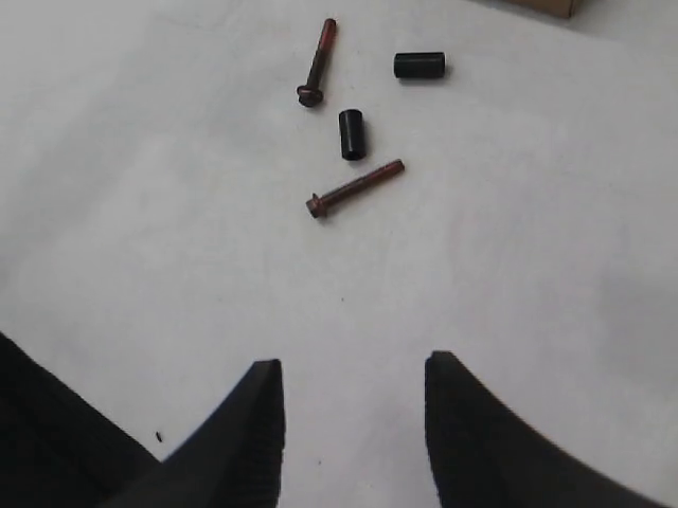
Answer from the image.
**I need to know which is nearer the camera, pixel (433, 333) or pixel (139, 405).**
Pixel (433, 333)

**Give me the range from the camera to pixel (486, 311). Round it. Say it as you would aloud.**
Thirty-two centimetres

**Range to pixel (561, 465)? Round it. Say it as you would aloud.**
Seven centimetres

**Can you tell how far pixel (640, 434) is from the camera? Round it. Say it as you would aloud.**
Twenty-eight centimetres

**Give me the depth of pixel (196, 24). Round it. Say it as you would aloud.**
Forty-two centimetres

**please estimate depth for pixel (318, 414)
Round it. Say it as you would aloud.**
Thirty-three centimetres

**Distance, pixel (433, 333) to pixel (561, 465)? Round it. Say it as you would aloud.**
Twenty-five centimetres

